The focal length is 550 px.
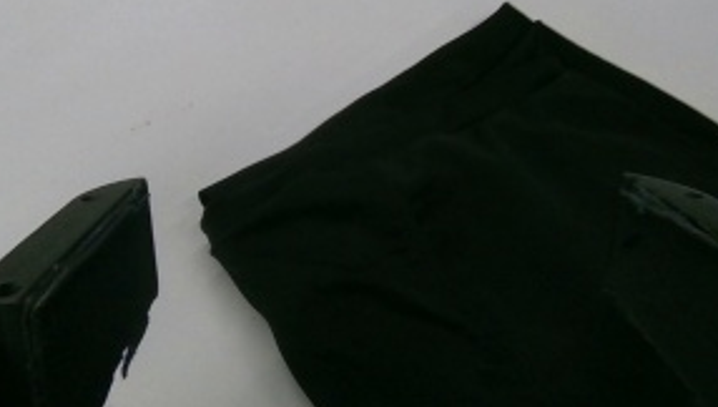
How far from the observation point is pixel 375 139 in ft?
0.637

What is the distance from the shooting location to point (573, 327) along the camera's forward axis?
0.522 ft

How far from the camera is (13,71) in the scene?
0.219 meters

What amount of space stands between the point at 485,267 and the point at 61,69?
0.621ft

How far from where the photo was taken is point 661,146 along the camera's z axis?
0.200 m

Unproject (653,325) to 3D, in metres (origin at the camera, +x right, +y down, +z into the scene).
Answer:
(0.045, 0.019, 0.088)

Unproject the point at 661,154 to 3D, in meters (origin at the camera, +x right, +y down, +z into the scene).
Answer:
(0.106, -0.017, 0.197)

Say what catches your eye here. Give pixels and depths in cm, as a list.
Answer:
- cloth (490,247): 17.2 cm

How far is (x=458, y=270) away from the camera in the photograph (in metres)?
0.168

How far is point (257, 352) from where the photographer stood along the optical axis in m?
0.161

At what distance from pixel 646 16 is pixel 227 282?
0.735 feet

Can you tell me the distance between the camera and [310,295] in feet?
0.524

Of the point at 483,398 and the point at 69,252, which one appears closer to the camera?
the point at 69,252

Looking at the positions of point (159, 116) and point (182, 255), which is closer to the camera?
point (182, 255)

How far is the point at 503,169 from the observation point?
0.597 feet

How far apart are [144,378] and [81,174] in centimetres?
8.1

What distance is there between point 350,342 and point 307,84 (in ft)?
0.372

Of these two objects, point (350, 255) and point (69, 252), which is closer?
point (69, 252)
